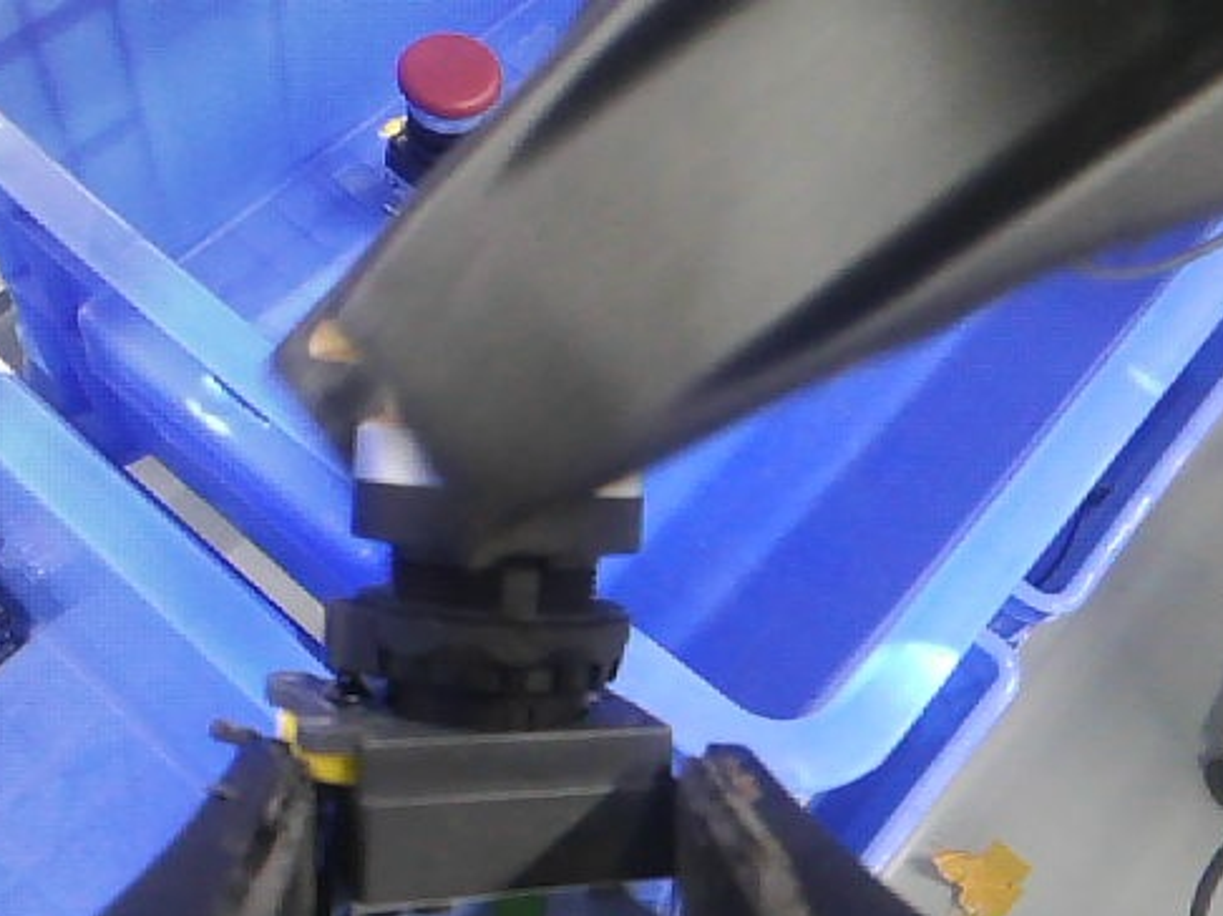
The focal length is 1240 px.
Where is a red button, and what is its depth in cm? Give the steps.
Position in the image: (451, 76)
Edges: (398, 76), (502, 76)
Span in pixels = 502 - 398 = 104 px
Real span ~ 3.8 cm
Depth = focal length * real span / span in pixels = 1240 * 3.8 / 104 = 45.3 cm
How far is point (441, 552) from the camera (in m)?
0.123
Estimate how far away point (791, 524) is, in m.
0.469
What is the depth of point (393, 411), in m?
0.122
